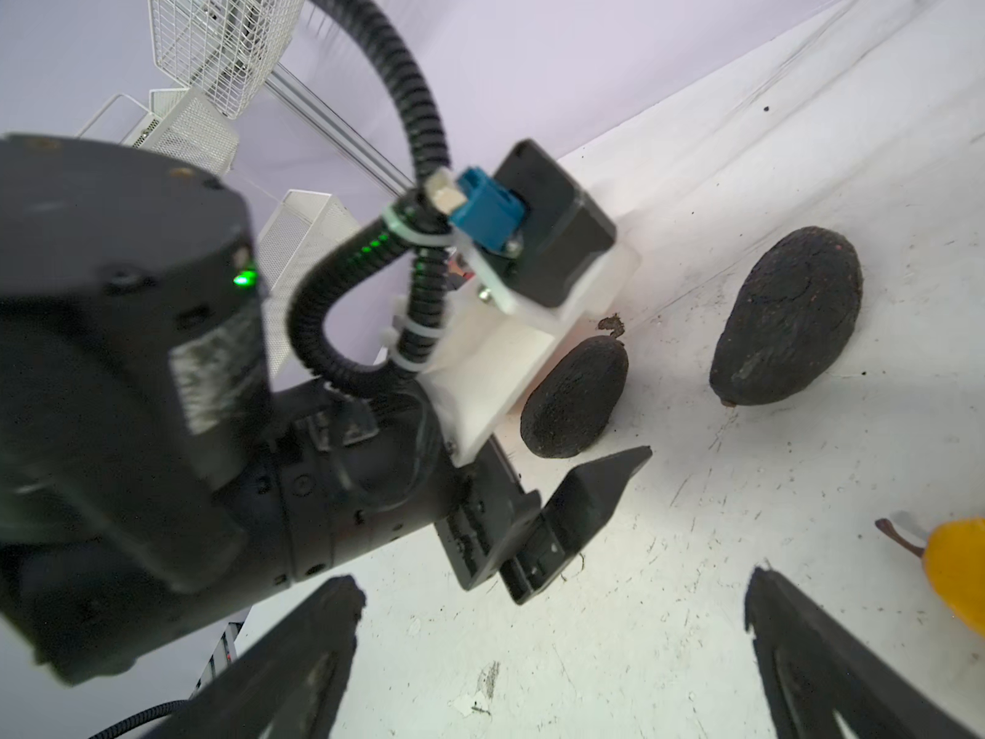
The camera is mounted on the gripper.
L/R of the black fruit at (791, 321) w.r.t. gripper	right
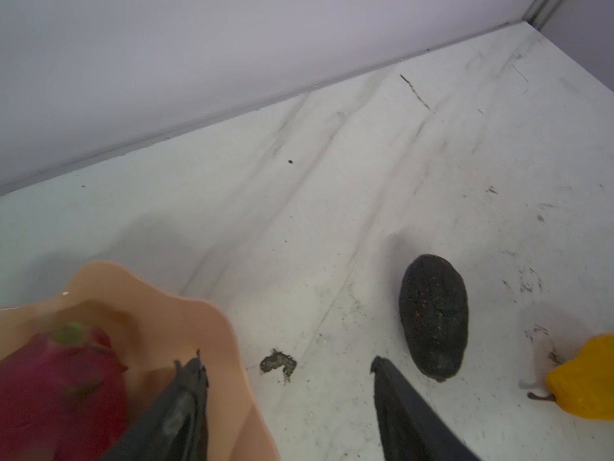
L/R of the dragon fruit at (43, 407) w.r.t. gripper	left
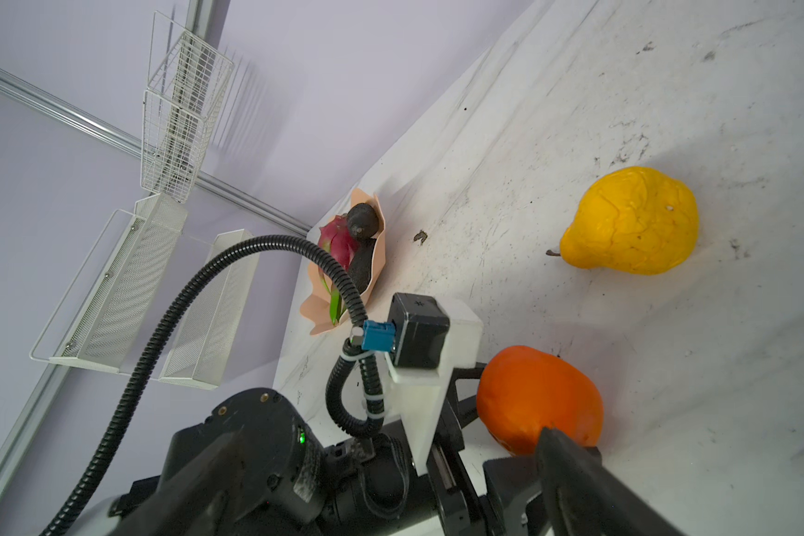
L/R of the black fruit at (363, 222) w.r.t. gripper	left
